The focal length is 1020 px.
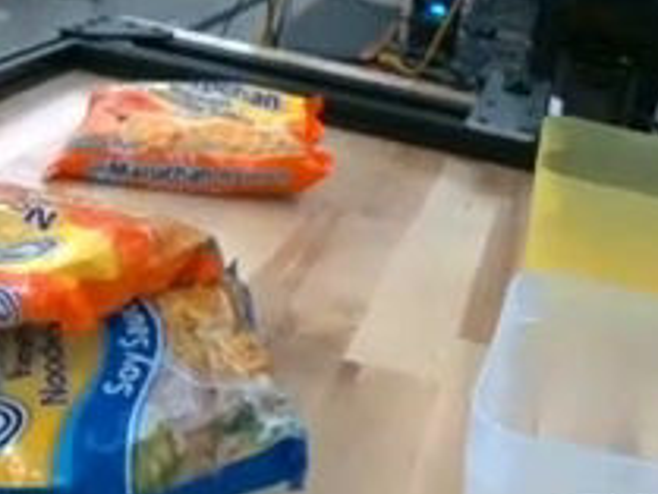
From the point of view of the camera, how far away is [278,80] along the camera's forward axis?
2.621 feet

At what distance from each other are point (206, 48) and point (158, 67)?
0.190ft

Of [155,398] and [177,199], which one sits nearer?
[155,398]

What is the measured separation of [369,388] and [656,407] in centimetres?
12.3

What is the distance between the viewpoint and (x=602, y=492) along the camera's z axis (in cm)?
28.2

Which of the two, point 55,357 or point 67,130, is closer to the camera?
point 55,357

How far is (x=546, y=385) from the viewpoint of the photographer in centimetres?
42.4

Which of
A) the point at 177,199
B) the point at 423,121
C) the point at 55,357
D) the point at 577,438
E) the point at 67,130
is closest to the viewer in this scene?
the point at 55,357

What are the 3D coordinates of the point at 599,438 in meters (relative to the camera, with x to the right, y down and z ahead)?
(0.111, 0.078, 0.403)

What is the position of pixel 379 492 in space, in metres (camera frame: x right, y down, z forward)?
(0.018, 0.087, 0.360)

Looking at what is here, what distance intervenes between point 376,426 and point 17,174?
0.280 m

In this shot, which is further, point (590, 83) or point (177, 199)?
point (590, 83)

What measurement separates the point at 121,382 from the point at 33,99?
40.6 cm

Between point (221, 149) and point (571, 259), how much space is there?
205 mm

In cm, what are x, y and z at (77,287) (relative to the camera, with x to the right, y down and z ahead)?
(-7.3, 1.3, 32.4)

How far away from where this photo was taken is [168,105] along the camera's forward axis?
641 mm

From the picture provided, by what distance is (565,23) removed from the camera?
2.253 ft

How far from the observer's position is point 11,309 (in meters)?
0.318

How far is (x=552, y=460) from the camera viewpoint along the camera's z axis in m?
0.283

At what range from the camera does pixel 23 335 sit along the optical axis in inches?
14.48

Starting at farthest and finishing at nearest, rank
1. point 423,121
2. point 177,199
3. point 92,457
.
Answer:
1. point 423,121
2. point 177,199
3. point 92,457

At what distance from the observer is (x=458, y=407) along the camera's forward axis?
41.8 centimetres

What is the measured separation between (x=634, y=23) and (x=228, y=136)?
278 millimetres
